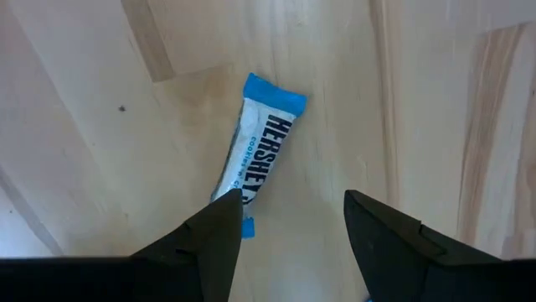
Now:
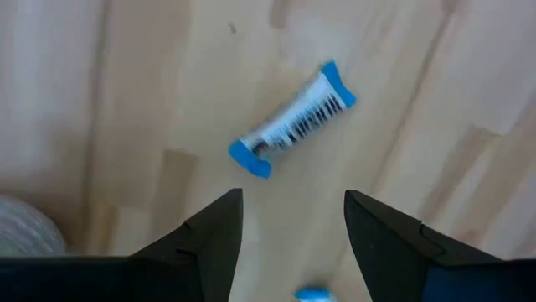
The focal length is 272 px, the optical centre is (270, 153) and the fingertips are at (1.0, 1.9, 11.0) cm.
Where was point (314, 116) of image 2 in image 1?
[262, 151]
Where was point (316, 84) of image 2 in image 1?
[244, 114]
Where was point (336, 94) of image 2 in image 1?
[274, 110]
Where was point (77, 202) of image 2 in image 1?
out of view
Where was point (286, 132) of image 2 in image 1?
[242, 186]
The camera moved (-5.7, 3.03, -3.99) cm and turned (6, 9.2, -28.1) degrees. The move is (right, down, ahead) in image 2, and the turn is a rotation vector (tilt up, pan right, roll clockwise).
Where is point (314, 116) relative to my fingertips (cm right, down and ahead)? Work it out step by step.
Same point in image 1: (262, 151)
Lens distortion: small
Corrected for the turn = (262, 151) rotated by (-6, -9.2, 28.1) degrees = (214, 164)
Disparity in x = 214 - 314 = -100 px
Pixels from centre = 214 - 270 = -56 px
Depth = (focal length * move right - pixels from centre * move ahead) / disparity = (272 * (-5.7) - (-56) * (-3.99)) / (-100) = (-1550.4 - 223.44) / (-100) = -1773.84 / (-100) = 17.7 cm
Right of the camera = (x - centre x) * depth / focal length = (314 - 270) * 17.7 / 272 = 2.9 cm
Down from the camera = (y - centre y) * depth / focal length = (116 - 153) * 17.7 / 272 = -2.4 cm
From the fingertips = (right, down, depth) - fingertips = (2.9, -2.4, 17.7) - (1.0, 1.9, 11.0) = (1.9, -4.3, 6.7) cm
Would the fingertips close on that exact spot? no
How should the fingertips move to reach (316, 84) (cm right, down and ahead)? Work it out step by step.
Same point in image 1: (244, 114)
Lens distortion: small
Corrected for the turn = (244, 114) rotated by (-6, -9.2, 28.1) degrees = (216, 123)
Disparity in x = 216 - 316 = -100 px
Pixels from centre = 216 - 270 = -54 px
Depth = (focal length * move right - pixels from centre * move ahead) / disparity = (272 * (-5.7) - (-54) * (-3.99)) / (-100) = (-1550.4 - 215.46) / (-100) = -1765.86 / (-100) = 17.7 cm
Right of the camera = (x - centre x) * depth / focal length = (316 - 270) * 17.7 / 272 = 3.0 cm
Down from the camera = (y - centre y) * depth / focal length = (84 - 153) * 17.7 / 272 = -4.5 cm
From the fingertips = (right, down, depth) - fingertips = (3.0, -4.5, 17.7) - (1.0, 1.9, 11.0) = (2.0, -6.4, 6.7) cm
Would the fingertips close on that exact spot? no
